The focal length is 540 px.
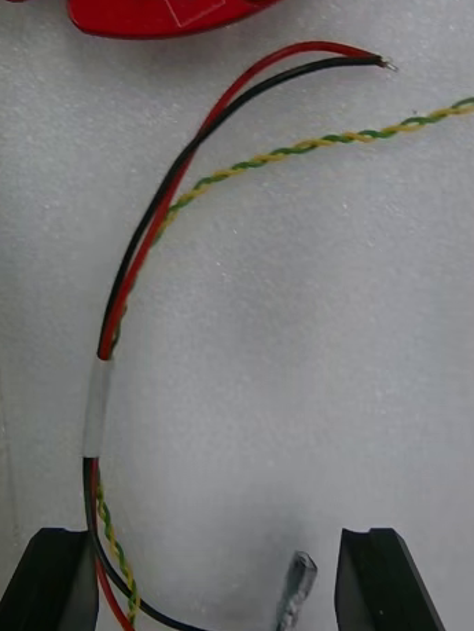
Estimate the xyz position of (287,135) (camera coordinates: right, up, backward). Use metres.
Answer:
(0.011, 0.039, -0.116)

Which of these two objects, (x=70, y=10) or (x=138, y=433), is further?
(x=138, y=433)

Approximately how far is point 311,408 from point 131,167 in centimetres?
7.1

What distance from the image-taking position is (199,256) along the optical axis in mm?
122

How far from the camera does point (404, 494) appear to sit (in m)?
0.143

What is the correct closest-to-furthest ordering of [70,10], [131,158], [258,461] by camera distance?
[70,10], [131,158], [258,461]

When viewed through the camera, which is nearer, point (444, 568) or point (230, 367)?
point (230, 367)

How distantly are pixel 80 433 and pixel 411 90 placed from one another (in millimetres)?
110

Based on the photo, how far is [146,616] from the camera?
0.147 metres

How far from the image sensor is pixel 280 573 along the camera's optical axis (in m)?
0.147

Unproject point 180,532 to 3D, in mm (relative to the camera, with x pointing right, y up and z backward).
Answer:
(-14, -55, -141)

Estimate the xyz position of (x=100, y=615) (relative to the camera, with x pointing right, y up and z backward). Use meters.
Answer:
(-0.036, -0.079, -0.146)

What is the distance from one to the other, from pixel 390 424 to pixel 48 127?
10.6cm

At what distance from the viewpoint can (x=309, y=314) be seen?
0.128 meters

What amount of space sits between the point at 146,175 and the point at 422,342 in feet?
0.249

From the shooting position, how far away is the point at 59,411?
5.09 inches

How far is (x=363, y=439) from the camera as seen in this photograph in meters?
0.138

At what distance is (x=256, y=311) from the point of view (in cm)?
12.6

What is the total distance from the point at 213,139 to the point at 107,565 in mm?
107

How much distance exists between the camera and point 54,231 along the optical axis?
11.7 cm

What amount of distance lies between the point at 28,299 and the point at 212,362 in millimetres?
45

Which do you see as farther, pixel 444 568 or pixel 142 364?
pixel 444 568

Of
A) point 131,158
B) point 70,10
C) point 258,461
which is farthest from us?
point 258,461
